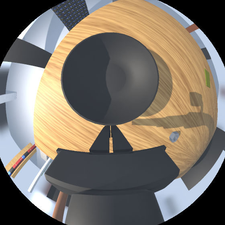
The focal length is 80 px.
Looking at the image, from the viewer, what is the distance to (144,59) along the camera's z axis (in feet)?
0.334

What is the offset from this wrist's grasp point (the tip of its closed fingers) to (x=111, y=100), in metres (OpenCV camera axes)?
(0.001, -0.053, 0.016)

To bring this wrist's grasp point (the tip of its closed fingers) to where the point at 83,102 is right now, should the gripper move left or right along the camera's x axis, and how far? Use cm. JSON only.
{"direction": "left", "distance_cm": 4.9}

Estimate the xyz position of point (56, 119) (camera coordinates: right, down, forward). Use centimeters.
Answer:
(-15.2, 1.9, 16.2)

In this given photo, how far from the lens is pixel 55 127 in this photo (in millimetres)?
169

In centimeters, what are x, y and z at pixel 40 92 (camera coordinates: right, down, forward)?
(-20.8, -5.7, 14.0)

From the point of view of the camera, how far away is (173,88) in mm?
149

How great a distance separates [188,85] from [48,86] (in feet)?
1.367

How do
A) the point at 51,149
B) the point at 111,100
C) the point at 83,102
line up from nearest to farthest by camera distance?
the point at 83,102 → the point at 111,100 → the point at 51,149

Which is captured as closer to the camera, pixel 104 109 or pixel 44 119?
pixel 104 109

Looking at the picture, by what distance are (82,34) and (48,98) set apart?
190 millimetres

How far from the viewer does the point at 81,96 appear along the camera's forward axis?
5.01 inches

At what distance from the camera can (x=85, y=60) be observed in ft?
0.372

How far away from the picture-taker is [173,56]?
0.402 feet

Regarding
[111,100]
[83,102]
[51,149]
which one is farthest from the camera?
[51,149]

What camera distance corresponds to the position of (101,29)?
10.4cm

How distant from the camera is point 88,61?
117 mm

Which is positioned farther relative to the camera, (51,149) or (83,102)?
(51,149)

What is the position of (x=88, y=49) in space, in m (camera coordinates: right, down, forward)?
(-0.043, -0.114, 0.098)

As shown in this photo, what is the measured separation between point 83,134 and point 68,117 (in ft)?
0.181

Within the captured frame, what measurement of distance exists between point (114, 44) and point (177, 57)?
19.6 cm

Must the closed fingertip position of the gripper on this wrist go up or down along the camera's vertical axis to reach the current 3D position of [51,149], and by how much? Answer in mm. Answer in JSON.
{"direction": "down", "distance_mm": 108}

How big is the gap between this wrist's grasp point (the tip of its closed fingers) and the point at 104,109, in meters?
0.036

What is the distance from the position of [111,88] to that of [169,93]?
15.1cm

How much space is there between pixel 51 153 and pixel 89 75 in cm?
32.1

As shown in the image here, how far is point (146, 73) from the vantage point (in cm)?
11.5
